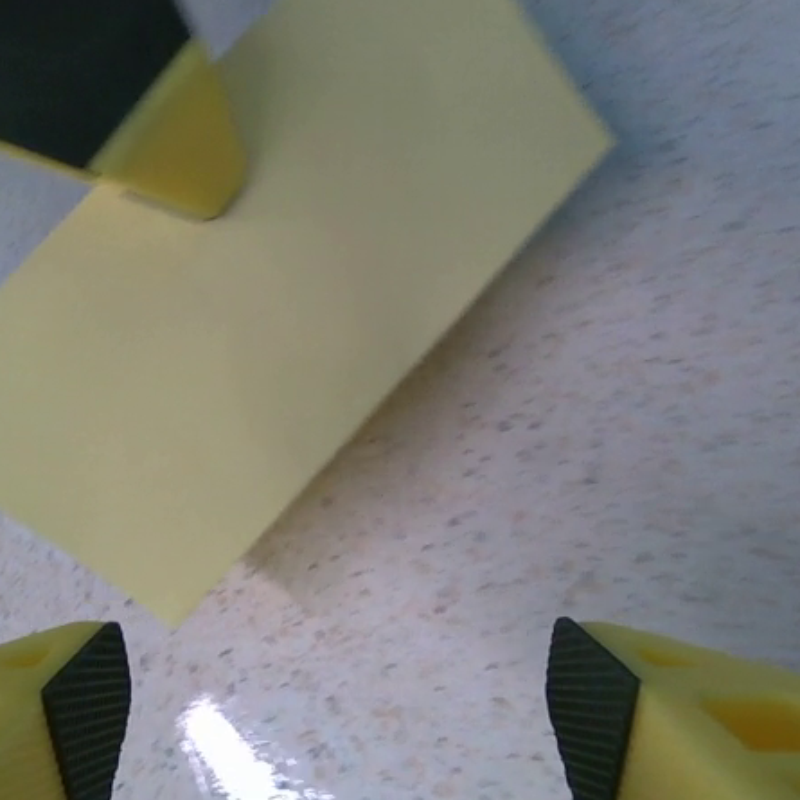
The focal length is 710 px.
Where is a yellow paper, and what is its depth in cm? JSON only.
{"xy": [148, 392], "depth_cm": 17.6}
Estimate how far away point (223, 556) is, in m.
0.193
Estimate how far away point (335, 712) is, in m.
0.215
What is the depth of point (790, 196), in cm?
21.5
